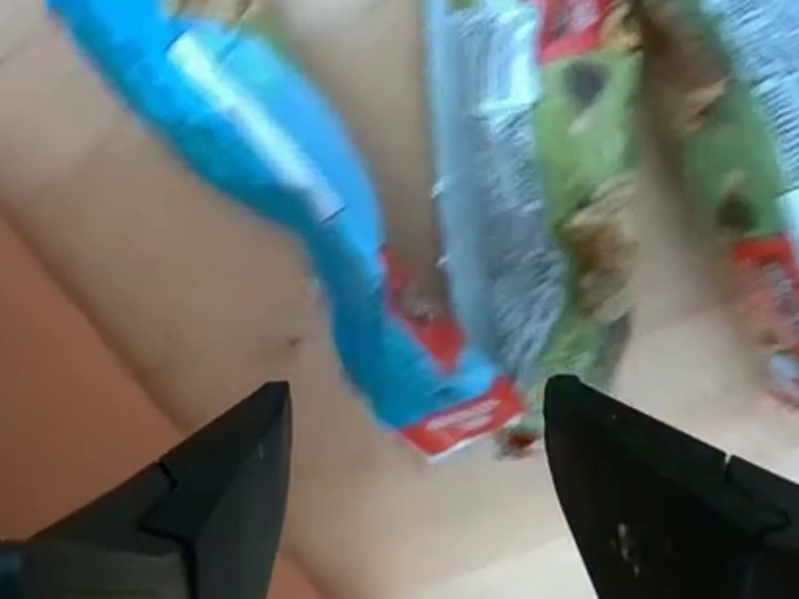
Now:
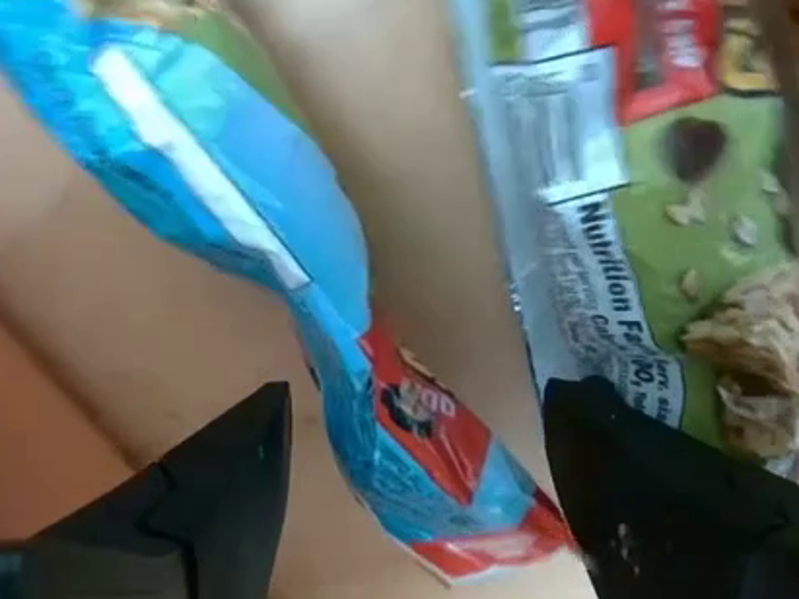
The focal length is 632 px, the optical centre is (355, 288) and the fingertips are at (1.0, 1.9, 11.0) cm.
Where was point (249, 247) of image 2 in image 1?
[291, 186]
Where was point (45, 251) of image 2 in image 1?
[79, 189]
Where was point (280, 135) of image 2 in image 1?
[315, 104]
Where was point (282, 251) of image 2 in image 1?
[319, 188]
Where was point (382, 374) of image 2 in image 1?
[394, 276]
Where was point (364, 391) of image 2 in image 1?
[378, 293]
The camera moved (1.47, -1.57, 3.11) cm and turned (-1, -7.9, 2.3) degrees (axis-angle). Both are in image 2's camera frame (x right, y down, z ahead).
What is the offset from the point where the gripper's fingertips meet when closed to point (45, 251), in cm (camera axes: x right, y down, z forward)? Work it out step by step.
Match in image 1: (79, 189)
Lens distortion: small
Without the rotation = (79, 189) rotated by (1, 7.9, -2.3) degrees = (173, 192)
Shift in x = 173 − 45 = 128 px
Pixels from centre = 173 − 355 = -182 px
Depth = (focal length × move right − pixels from centre × move ahead) ÷ shift = (632 × 1.47 − (-182) × 3.11) ÷ 128 = (929.04 − (-566.02)) ÷ 128 = 1495.06 ÷ 128 = 11.7 cm
Right of the camera = (x − centre x) × depth ÷ focal length = (45 − 355) × 11.7 ÷ 632 = -5.7 cm
Down from the camera = (y − centre y) × depth ÷ focal length = (251 − 288) × 11.7 ÷ 632 = -0.7 cm
Offset = (right, down, depth) − fingertips = (-5.7, -0.7, 11.7) − (1.0, 1.9, 11.0) = (-6.7, -2.6, 0.7) cm
Is that point where the fingertips would close? no
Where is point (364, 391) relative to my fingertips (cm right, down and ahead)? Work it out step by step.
Match in image 1: (378, 293)
Lens distortion: small
Without the rotation = (378, 293) rotated by (1, 7.9, -2.3) degrees = (466, 279)
Shift in y = 279 − 391 = -112 px
Pixels from centre = 279 − 288 = -9 px
Depth = (focal length × move down − pixels from centre × move ahead) ÷ shift = (632 × (-1.57) − (-9) × 3.11) ÷ (-112) = (-992.24 − (-27.99)) ÷ (-112) = -964.25 ÷ (-112) = 8.6 cm
Right of the camera = (x − centre x) × depth ÷ focal length = (364 − 355) × 8.6 ÷ 632 = 0.1 cm
Down from the camera = (y − centre y) × depth ÷ focal length = (391 − 288) × 8.6 ÷ 632 = 1.4 cm
Offset = (right, down, depth) − fingertips = (0.1, 1.4, 8.6) − (1.0, 1.9, 11.0) = (-0.9, -0.5, -2.4) cm
Is that point where the fingertips would close? maybe
